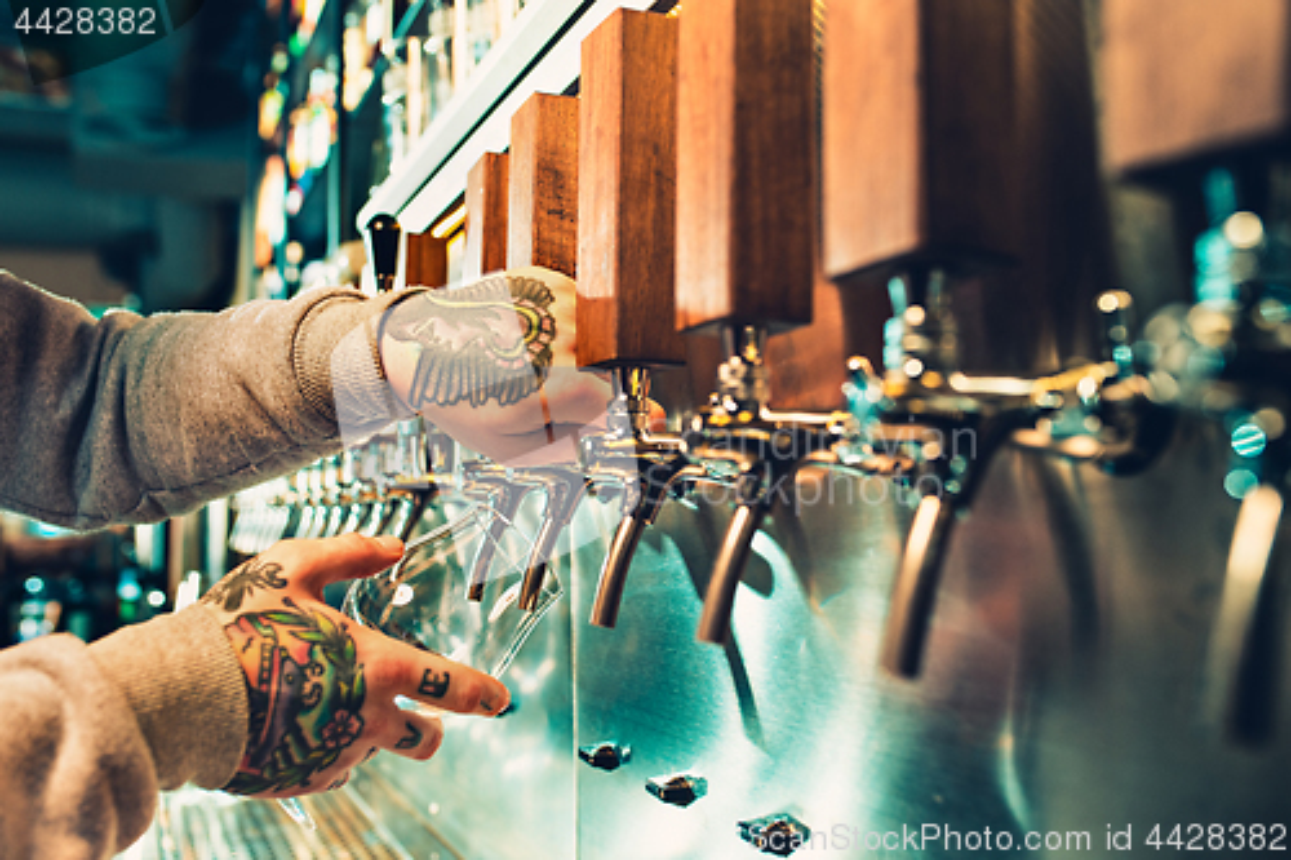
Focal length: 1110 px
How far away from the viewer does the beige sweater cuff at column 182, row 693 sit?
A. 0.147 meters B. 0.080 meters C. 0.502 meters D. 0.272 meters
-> C. 0.502 meters
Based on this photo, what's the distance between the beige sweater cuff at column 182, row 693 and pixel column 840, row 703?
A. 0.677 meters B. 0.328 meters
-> B. 0.328 meters
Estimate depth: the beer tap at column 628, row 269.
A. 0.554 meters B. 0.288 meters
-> A. 0.554 meters
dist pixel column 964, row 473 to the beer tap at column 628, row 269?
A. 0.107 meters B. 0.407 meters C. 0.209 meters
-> C. 0.209 meters
